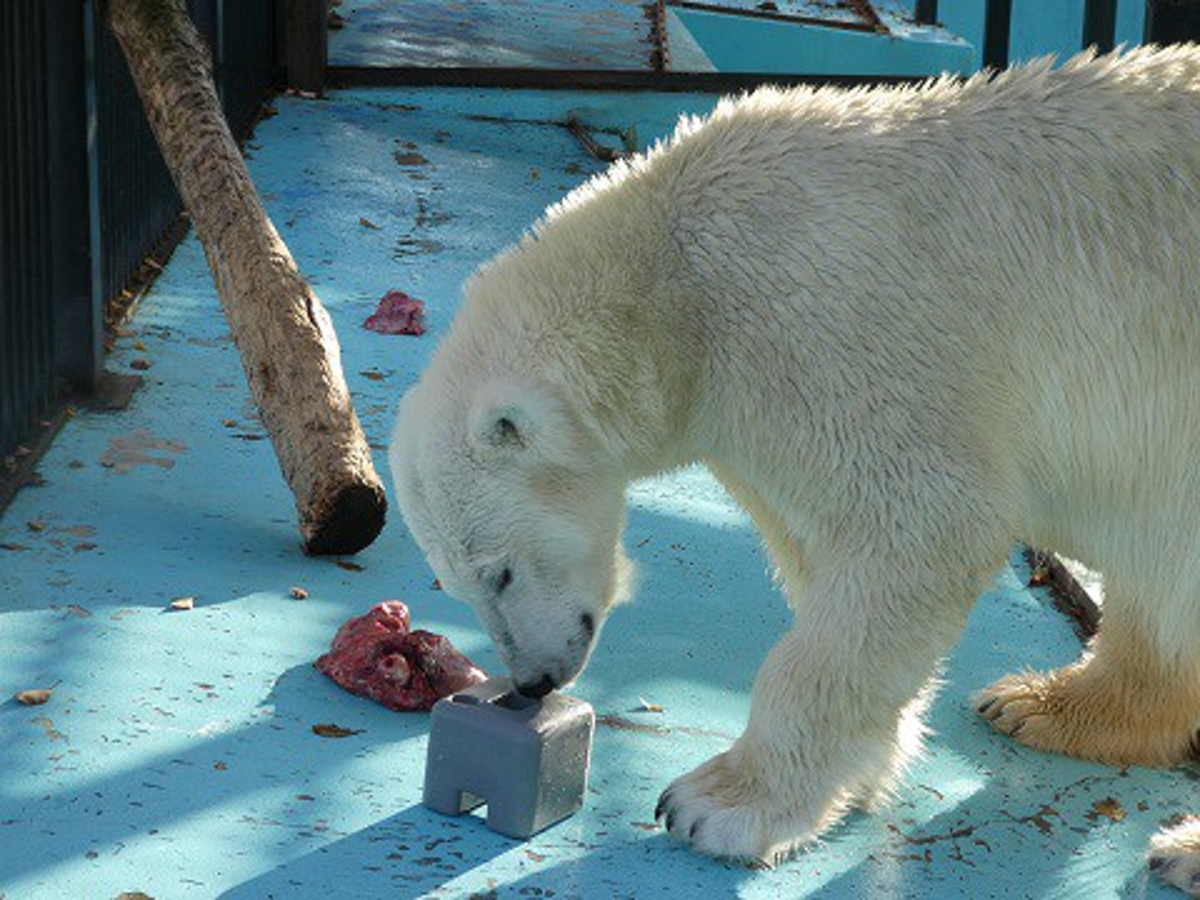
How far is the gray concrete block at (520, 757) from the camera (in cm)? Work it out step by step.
Opposite edges: (425, 757), (590, 757)
True size ≈ 30.5 cm
Apparent size = 590 − 425 = 165 px
Focal length ≈ 1880 px
Depth = focal length × true size ÷ apparent size = 1880 × 30.5 ÷ 165 = 347.5 cm
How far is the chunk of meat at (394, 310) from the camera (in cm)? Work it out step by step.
Opposite edges: (363, 324), (425, 324)
True size ≈ 21.4 cm
Apparent size = 425 − 363 = 62 px
Depth = focal length × true size ÷ apparent size = 1880 × 21.4 ÷ 62 = 648.9 cm
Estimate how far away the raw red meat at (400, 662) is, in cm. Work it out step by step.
Opposite edges: (315, 664), (486, 678)
True size ≈ 36.2 cm
Apparent size = √((486 − 315)² + (678 − 664)²) = 172 px
Depth = focal length × true size ÷ apparent size = 1880 × 36.2 ÷ 172 = 395.7 cm
